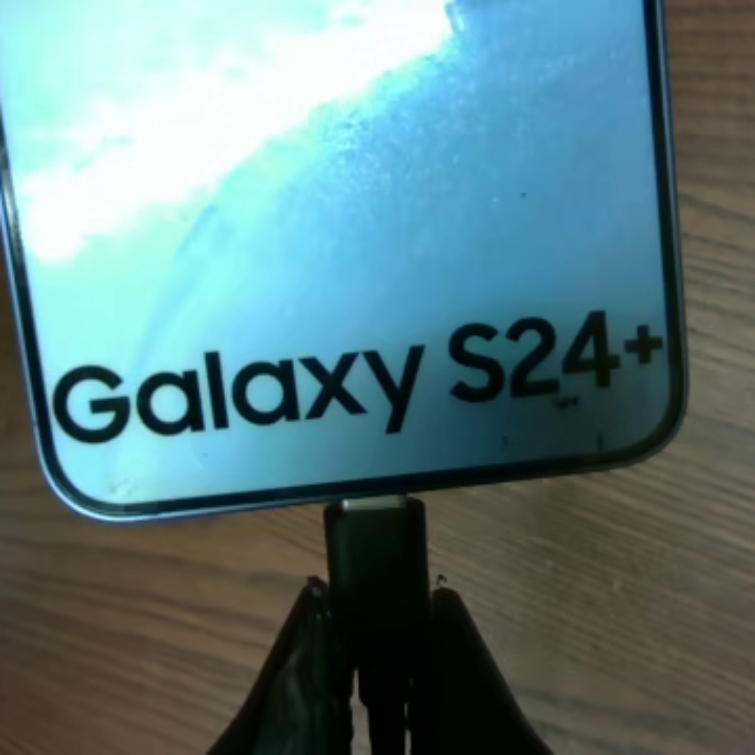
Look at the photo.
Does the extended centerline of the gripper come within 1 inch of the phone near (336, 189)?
No
